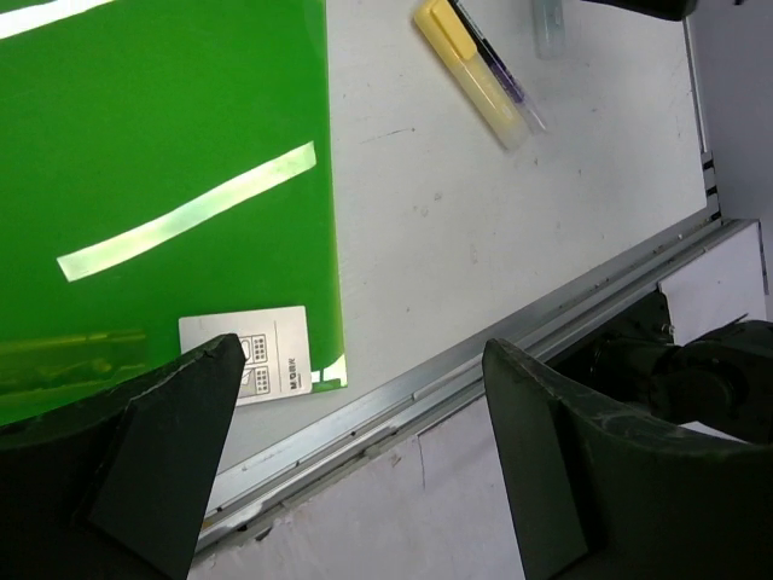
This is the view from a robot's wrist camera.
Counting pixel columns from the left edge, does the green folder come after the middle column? No
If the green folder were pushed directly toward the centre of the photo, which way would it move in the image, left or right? Right
